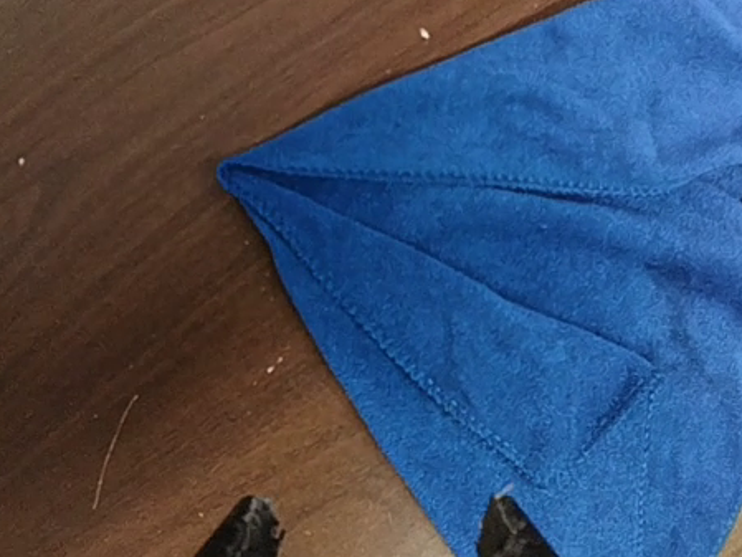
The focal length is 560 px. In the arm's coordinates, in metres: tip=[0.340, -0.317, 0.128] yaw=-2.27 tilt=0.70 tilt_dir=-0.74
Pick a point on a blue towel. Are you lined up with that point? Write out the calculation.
Blue towel: at (537, 243)
Where the gripper would land if lowered straight down: (365, 453)
Error right in the image: about 0.069 m
Error up in the image: about 0.083 m
Image right, in the arm's axes = (cos(yaw), sin(yaw)) = (cos(-2.27), sin(-2.27)) = (-0.644, -0.765)
Image up, in the arm's axes = (-sin(yaw), cos(yaw)) = (0.765, -0.644)
Move = error right * image right + error up * image up = 0.069 * (-0.644, -0.765) + 0.083 * (0.765, -0.644) = (0.019, -0.106) m
Target = tip + move = (0.340, -0.317) + (0.019, -0.106) = (0.359, -0.423) m
Length of the move = sqrt(0.019^2 + (-0.106)^2) = 0.108 m
Lined up (within 0.02 m)? 0.108 >= 0.02, so no
